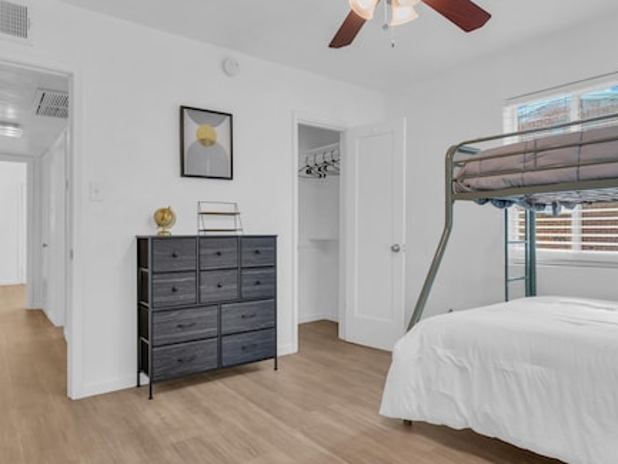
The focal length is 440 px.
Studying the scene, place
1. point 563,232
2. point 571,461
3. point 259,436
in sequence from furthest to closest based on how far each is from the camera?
1. point 563,232
2. point 259,436
3. point 571,461

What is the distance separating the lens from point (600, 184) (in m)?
1.91

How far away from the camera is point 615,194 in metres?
2.35

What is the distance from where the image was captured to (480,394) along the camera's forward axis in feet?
6.59

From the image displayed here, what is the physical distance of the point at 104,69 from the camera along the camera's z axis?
2967 mm

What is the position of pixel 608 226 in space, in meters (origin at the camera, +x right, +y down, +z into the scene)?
(2.09, -0.04, 3.08)

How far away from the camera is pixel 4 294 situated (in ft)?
24.1

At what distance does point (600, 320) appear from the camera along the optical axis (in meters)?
2.00

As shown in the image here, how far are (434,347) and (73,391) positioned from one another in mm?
2255

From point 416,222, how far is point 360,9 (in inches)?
101

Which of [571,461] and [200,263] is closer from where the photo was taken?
[571,461]

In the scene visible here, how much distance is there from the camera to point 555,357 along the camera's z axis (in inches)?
70.6

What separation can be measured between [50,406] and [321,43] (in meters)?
3.13

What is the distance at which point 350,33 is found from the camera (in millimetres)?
2326

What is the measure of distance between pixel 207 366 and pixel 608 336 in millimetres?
2342

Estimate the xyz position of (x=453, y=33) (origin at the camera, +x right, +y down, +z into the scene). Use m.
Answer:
(1.06, -1.46, 3.28)

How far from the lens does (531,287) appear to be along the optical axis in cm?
317

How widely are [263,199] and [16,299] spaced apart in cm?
540

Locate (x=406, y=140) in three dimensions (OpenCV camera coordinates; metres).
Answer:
(0.91, -0.86, 4.17)

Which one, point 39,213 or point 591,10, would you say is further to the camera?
point 39,213

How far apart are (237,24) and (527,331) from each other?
267 cm

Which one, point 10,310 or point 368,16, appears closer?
point 368,16

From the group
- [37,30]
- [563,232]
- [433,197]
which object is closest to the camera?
[37,30]
